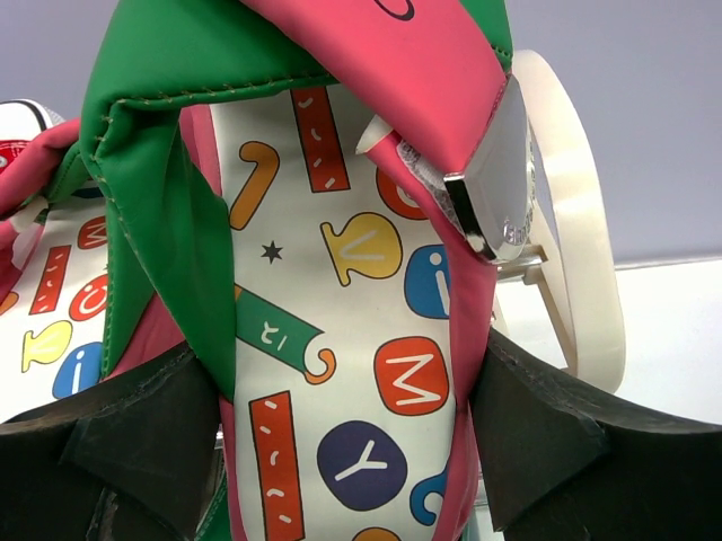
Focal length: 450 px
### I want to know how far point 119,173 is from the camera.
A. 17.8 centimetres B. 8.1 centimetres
B.

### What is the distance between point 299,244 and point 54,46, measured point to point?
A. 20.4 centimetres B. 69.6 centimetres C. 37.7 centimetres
C.

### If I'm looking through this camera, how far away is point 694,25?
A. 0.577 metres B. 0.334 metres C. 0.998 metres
B.

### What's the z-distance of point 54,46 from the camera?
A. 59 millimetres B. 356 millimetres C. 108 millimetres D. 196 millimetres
B.

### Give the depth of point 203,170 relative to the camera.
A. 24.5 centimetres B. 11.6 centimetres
B.

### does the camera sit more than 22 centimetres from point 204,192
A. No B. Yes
A.

